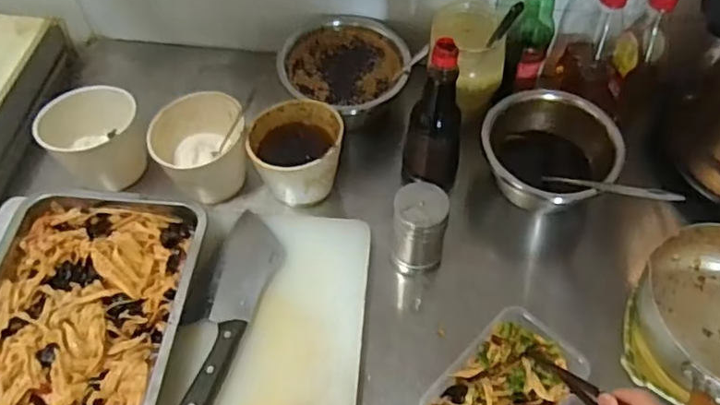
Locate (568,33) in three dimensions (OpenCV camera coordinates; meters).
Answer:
(0.287, -0.230, 0.818)

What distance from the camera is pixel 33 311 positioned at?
0.643m

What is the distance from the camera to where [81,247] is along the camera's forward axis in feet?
2.261

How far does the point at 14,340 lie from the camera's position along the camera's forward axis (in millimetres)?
619

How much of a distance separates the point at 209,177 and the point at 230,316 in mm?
178

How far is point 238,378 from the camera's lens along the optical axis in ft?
2.047

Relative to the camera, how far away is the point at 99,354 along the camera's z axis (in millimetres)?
616

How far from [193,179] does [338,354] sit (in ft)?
0.907

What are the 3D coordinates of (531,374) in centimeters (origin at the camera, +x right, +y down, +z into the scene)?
(17.5, 17.4, 60.2)

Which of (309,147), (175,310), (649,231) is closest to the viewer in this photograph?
(175,310)

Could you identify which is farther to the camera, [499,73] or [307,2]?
[307,2]

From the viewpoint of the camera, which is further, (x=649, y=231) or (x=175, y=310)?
(x=649, y=231)

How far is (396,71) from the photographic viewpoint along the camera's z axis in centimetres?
81.6

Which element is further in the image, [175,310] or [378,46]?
[378,46]

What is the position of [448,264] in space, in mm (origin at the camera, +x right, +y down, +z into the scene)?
(135, 93, 901)

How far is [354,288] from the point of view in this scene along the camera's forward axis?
683mm

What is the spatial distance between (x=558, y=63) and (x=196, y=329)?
0.589 m

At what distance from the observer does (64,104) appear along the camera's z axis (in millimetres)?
748

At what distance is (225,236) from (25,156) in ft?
1.051

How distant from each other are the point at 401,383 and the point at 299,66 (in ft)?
1.414

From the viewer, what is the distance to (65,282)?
0.669 m

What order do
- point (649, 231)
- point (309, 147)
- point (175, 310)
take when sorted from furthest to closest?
point (649, 231)
point (309, 147)
point (175, 310)

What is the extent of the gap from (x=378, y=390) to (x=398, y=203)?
0.658ft
